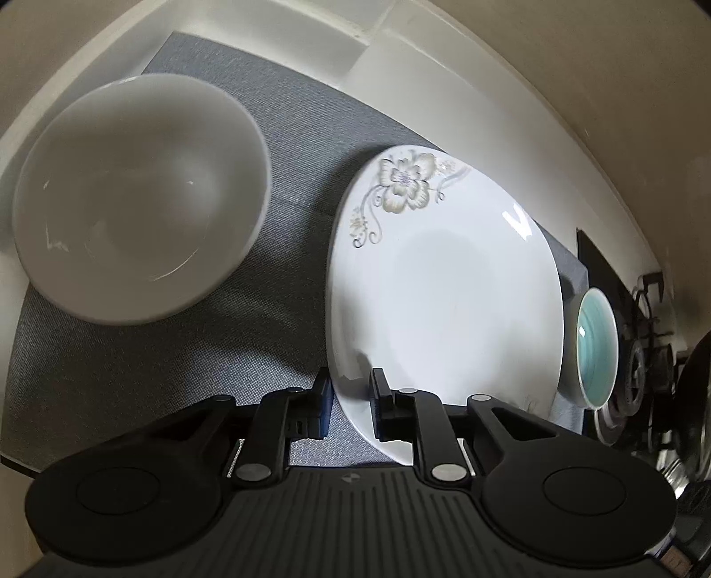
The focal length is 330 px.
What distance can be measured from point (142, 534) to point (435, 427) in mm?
71

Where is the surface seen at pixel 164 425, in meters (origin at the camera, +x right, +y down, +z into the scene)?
(-0.050, 0.033, 0.074)

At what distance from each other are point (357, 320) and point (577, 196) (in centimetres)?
42.6

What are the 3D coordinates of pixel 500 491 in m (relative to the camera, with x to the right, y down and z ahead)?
(0.029, 0.038, 0.053)

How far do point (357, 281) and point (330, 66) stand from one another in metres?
0.174

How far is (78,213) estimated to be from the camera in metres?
0.125

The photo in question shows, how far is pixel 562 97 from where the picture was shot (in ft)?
0.941

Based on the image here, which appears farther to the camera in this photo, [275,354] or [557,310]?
[557,310]

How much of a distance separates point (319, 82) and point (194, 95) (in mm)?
115

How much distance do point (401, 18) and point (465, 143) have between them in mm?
158

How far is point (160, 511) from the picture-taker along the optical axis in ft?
0.147

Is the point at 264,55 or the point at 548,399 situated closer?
the point at 264,55

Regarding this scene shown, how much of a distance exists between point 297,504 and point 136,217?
0.159m

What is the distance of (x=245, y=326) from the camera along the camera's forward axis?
167mm

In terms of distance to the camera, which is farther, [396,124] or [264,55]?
[396,124]

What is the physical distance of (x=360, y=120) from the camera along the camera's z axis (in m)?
0.218

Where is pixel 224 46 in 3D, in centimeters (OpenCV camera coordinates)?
(-8.9, -17.6, 17.1)

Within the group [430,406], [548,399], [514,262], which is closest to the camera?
[430,406]

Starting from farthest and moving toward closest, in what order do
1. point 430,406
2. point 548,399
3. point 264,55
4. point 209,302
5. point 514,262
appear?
point 514,262 → point 548,399 → point 264,55 → point 209,302 → point 430,406

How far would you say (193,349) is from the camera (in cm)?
15.3

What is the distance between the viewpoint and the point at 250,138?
0.433 ft

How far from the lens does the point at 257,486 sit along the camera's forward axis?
0.057 m

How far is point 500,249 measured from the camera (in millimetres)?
251
